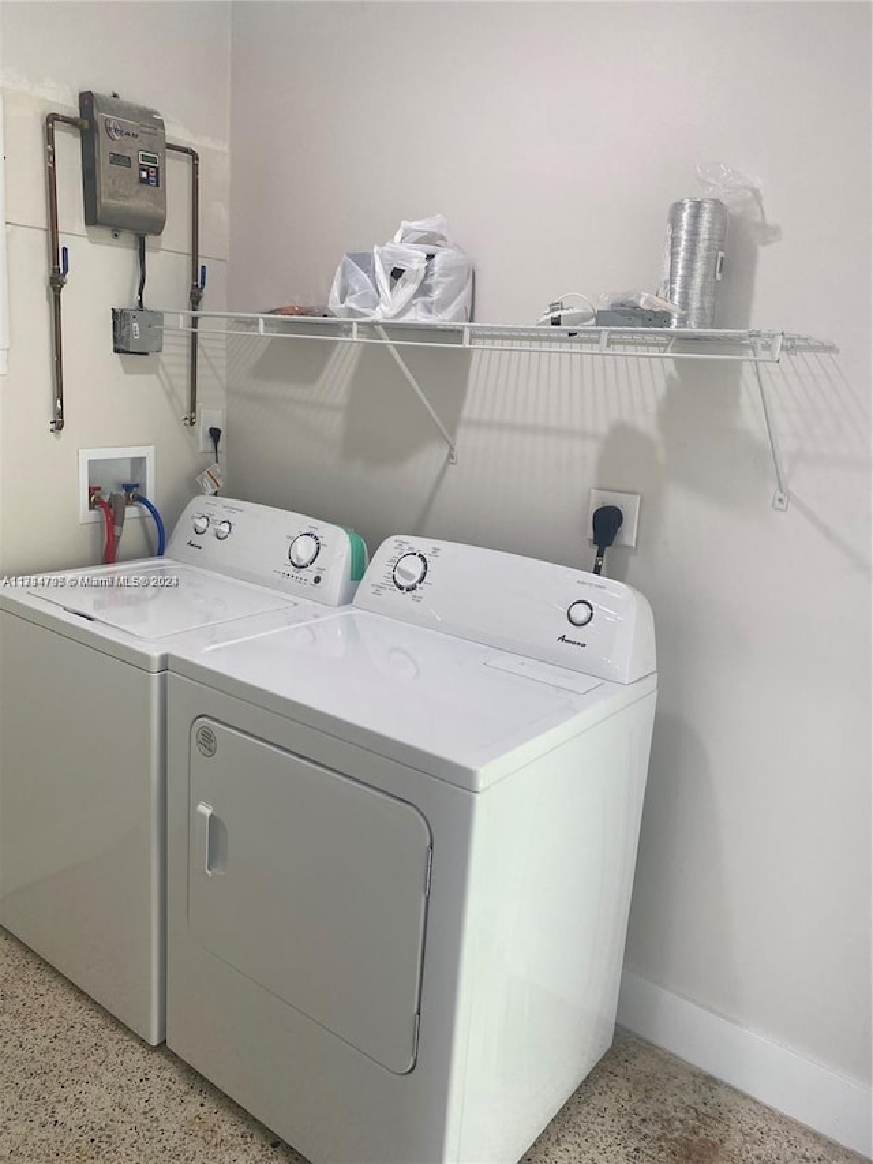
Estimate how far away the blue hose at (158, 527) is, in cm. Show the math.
Edge pixels: (137, 494), (163, 556)
True span ≈ 17.9 cm
Span in pixels = sqrt((163 - 137)^2 + (556 - 494)^2) = 67 px
Focal length ≈ 920 px
Distance from the camera = focal length * true span / span in pixels = 920 * 17.9 / 67 = 245.8 cm
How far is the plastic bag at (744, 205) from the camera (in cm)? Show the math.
Edge pixels: (702, 165), (780, 239)
True span ≈ 19.4 cm
Span in pixels = sqrt((780 - 702)^2 + (239 - 165)^2) = 108 px
Distance from the camera = focal length * true span / span in pixels = 920 * 19.4 / 108 = 165.3 cm
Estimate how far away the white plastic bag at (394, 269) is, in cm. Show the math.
Edge pixels: (335, 271), (474, 271)
True span ≈ 28.9 cm
Span in pixels = 474 - 335 = 139 px
Distance from the camera = focal length * true span / span in pixels = 920 * 28.9 / 139 = 191.3 cm
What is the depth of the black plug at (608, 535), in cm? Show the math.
Edge pixels: (601, 505), (601, 575)
True span ≈ 14.2 cm
Span in pixels = 575 - 505 = 70 px
Distance from the camera = focal length * true span / span in pixels = 920 * 14.2 / 70 = 186.6 cm
